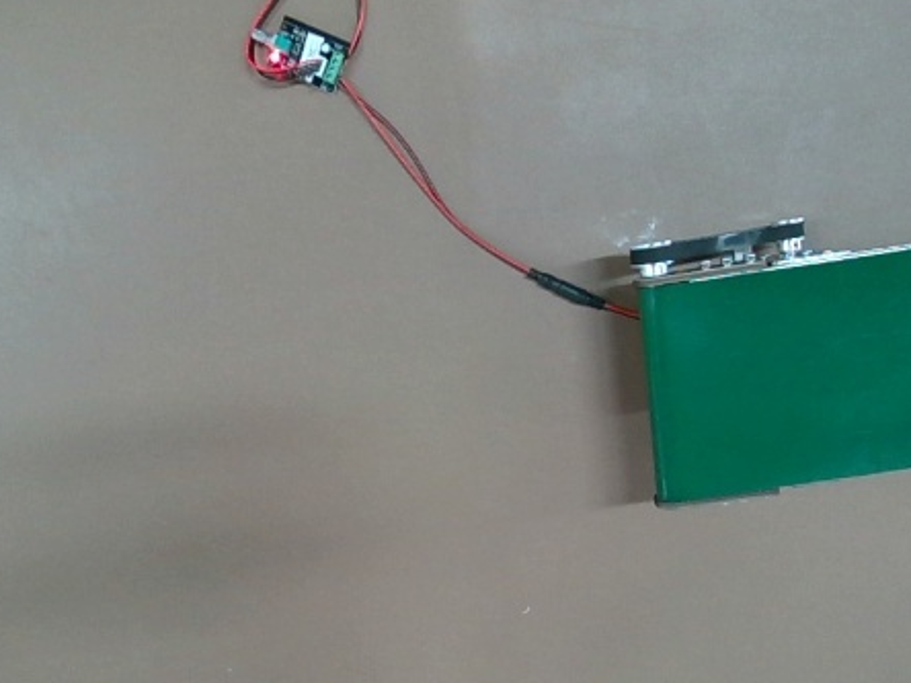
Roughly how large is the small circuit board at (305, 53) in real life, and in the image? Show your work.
True size ≈ 5.0 cm
Edge pixels: (274, 40), (342, 69)
Apparent size = √((342 - 274)² + (69 - 40)²) = 74 px
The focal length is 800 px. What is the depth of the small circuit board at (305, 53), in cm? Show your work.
Distance from the camera = focal length · true size / apparent size = 800 · 5.0 / 74 = 54.1 cm
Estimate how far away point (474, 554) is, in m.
0.630
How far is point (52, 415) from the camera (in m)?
0.613
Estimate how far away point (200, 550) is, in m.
0.635
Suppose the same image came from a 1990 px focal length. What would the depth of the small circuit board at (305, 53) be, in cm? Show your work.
Distance from the camera = focal length · true size / apparent size = 1990 · 5.0 / 74 = 134.5 cm
